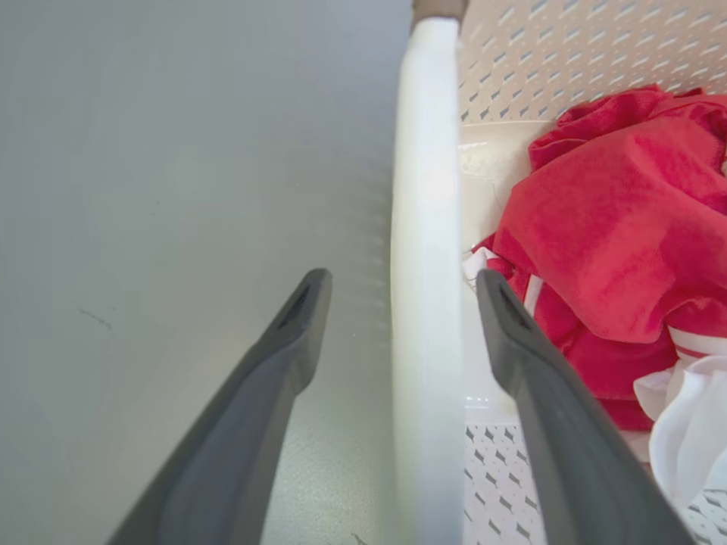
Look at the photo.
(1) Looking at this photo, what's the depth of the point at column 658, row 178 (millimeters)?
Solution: 121 mm
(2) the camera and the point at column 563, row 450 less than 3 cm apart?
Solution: No
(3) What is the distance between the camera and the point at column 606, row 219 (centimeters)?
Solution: 12.6 cm
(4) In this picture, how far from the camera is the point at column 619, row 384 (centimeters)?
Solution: 15.9 cm
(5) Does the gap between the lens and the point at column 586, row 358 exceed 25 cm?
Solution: No
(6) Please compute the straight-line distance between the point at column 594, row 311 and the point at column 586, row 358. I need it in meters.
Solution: 0.041 m
